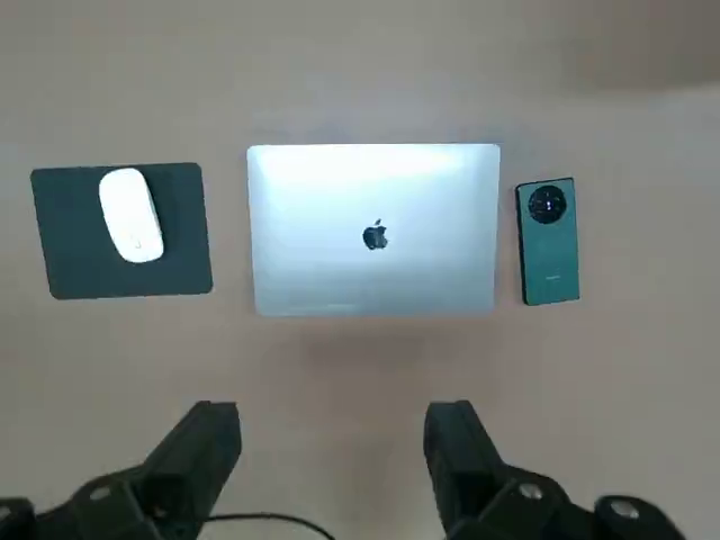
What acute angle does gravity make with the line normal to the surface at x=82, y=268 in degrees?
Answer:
about 0 degrees
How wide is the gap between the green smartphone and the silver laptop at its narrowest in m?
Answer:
about 0.023 m
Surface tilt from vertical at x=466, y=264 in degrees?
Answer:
about 89 degrees
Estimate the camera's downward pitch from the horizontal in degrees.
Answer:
about 80 degrees
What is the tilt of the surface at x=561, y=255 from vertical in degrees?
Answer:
about 88 degrees
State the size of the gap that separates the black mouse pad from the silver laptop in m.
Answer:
about 0.055 m
